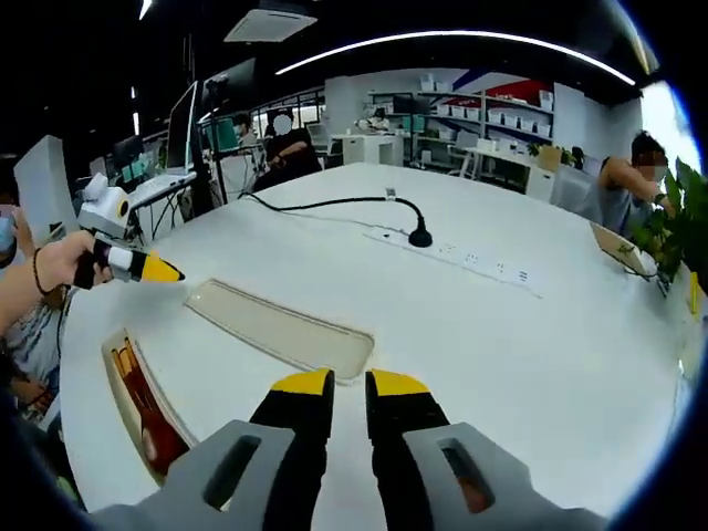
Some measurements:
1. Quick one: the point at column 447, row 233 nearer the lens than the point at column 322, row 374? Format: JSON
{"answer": false}
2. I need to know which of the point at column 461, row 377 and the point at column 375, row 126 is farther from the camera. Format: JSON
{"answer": "point at column 375, row 126"}
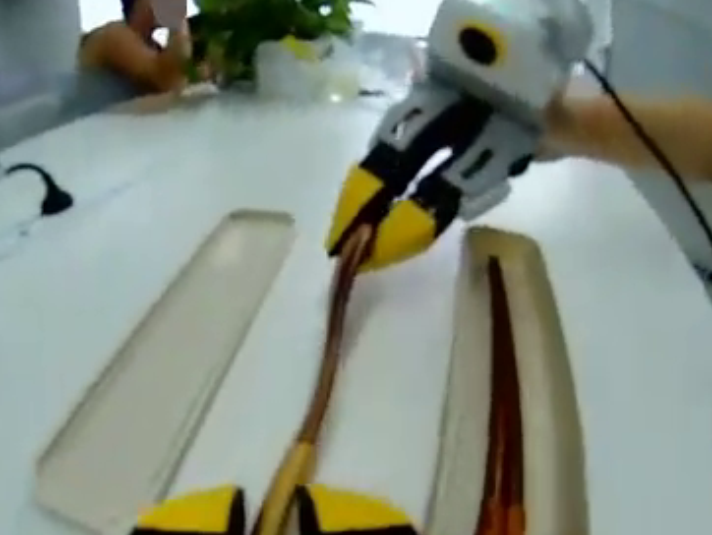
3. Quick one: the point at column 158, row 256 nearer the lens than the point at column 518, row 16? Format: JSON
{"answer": false}
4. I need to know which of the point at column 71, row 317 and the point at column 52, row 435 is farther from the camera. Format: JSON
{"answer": "point at column 71, row 317"}
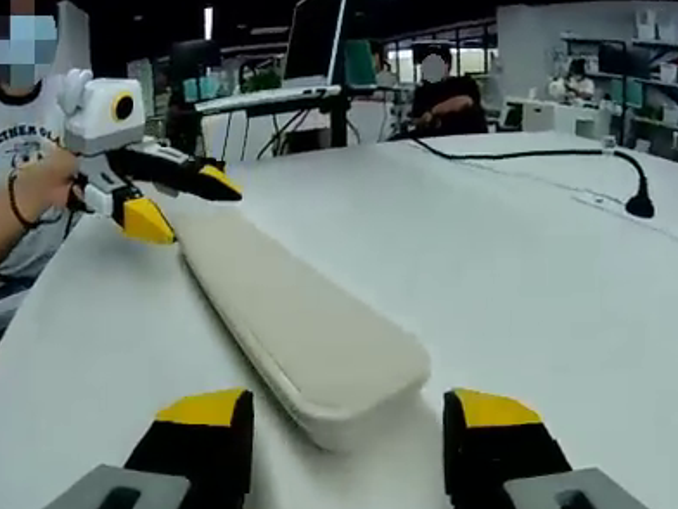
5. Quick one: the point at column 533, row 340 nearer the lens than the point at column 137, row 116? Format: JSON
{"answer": true}
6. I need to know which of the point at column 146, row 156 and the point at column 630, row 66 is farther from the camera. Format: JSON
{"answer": "point at column 630, row 66"}
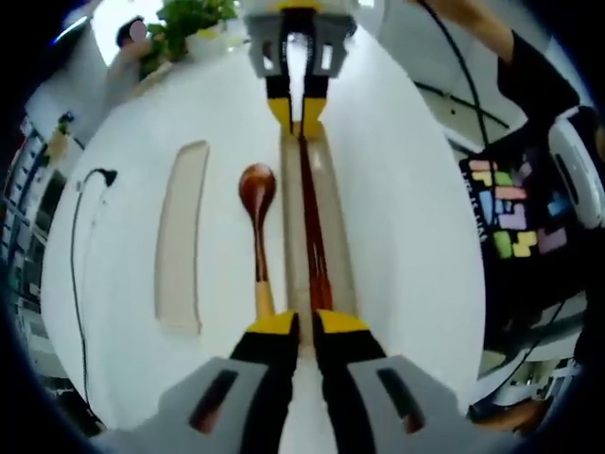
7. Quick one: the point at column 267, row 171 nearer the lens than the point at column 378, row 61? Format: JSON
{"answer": true}
